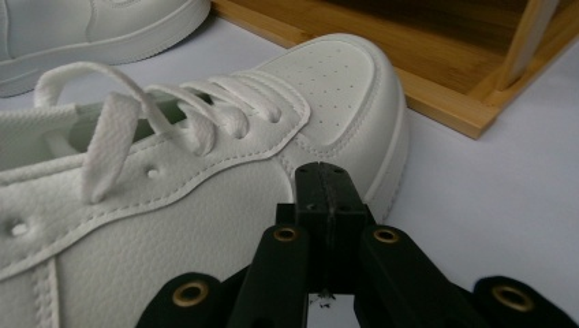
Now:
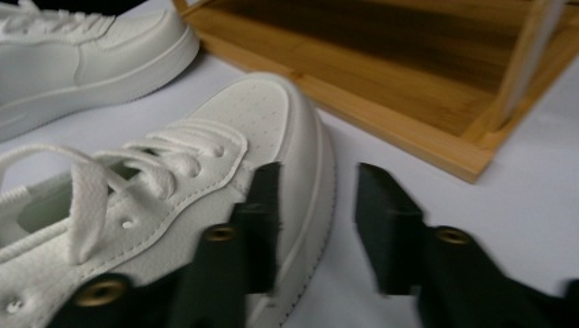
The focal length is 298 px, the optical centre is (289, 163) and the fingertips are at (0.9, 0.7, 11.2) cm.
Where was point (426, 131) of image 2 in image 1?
[434, 89]
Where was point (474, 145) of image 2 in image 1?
[480, 102]
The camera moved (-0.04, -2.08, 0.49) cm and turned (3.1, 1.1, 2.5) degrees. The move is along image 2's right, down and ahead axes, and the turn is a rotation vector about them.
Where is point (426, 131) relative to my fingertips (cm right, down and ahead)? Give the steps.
In image 1: (434, 89)
Lens distortion: small
With the camera's turn undone = (434, 89) rotated by (-3.1, -1.1, -2.5) degrees = (422, 101)
Disparity in y = 101 - 131 = -30 px
Pixels from centre = 101 - 163 = -62 px
Depth = (focal length * move down - pixels from centre * move ahead) / disparity = (298 * (-2.08) - (-62) * 0.49) / (-30) = (-619.84 - (-30.38)) / (-30) = -589.46 / (-30) = 19.6 cm
Right of the camera = (x - centre x) * depth / focal length = (426 - 289) * 19.6 / 298 = 9.0 cm
Down from the camera = (y - centre y) * depth / focal length = (131 - 163) * 19.6 / 298 = -2.1 cm
Offset = (right, down, depth) - fingertips = (9.0, -2.1, 19.6) - (0.9, 0.7, 11.2) = (8.1, -2.8, 8.4) cm
Between the fingers? no
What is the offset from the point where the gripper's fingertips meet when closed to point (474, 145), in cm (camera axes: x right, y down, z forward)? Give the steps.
In image 1: (480, 102)
Lens distortion: small
With the camera's turn undone = (480, 102) rotated by (-3.1, -1.1, -2.5) degrees = (468, 111)
Disparity in y = 111 - 145 = -34 px
Pixels from centre = 111 - 163 = -52 px
Depth = (focal length * move down - pixels from centre * move ahead) / disparity = (298 * (-2.08) - (-52) * 0.49) / (-34) = (-619.84 - (-25.48)) / (-34) = -594.36 / (-34) = 17.5 cm
Right of the camera = (x - centre x) * depth / focal length = (474 - 289) * 17.5 / 298 = 10.9 cm
Down from the camera = (y - centre y) * depth / focal length = (145 - 163) * 17.5 / 298 = -1.1 cm
Offset = (right, down, depth) - fingertips = (10.9, -1.1, 17.5) - (0.9, 0.7, 11.2) = (10.0, -1.8, 6.3) cm
Between the fingers? no
